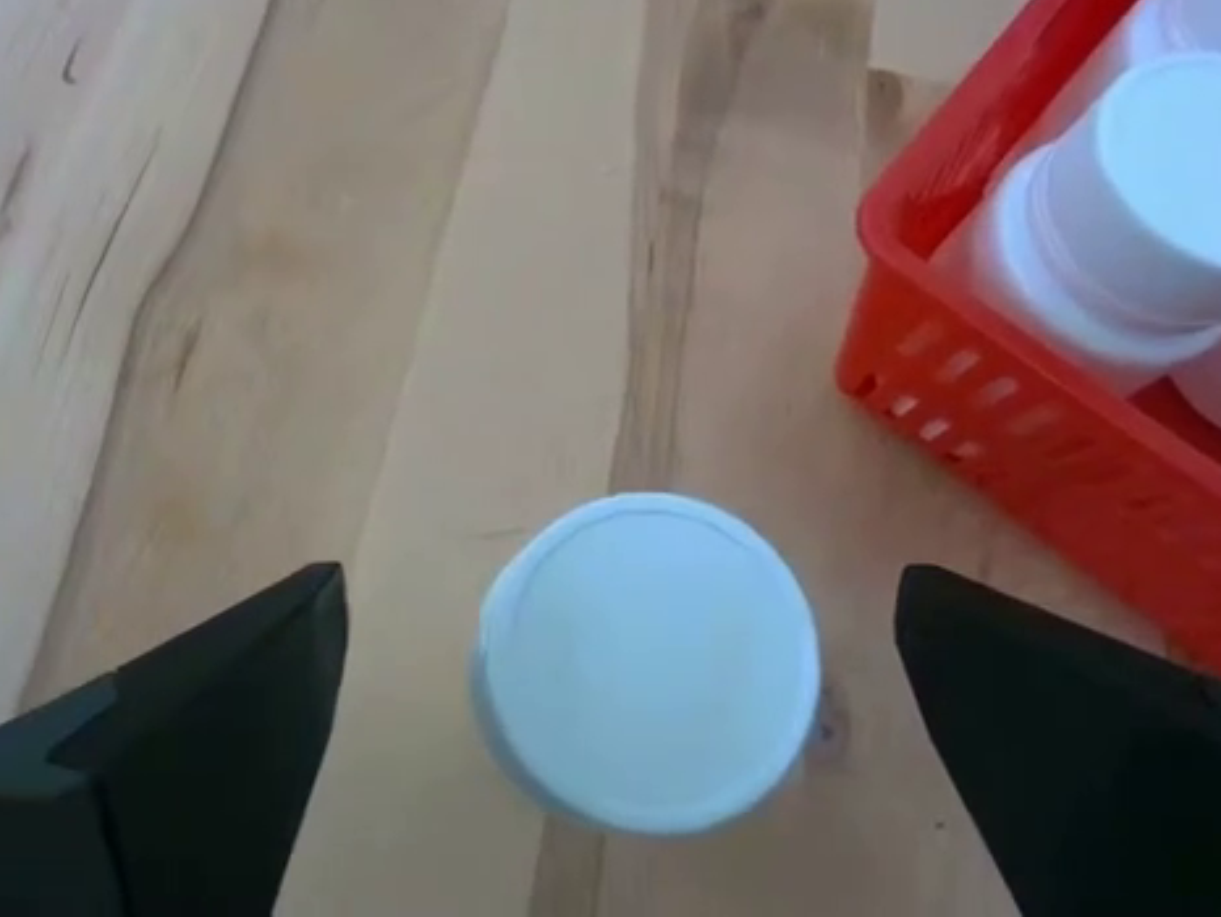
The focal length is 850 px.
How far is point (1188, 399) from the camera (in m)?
0.178
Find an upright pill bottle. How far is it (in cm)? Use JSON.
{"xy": [648, 661], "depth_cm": 8.7}
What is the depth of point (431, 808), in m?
0.147
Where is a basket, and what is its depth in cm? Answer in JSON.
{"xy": [1067, 446], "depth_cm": 13.0}
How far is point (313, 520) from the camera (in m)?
0.162
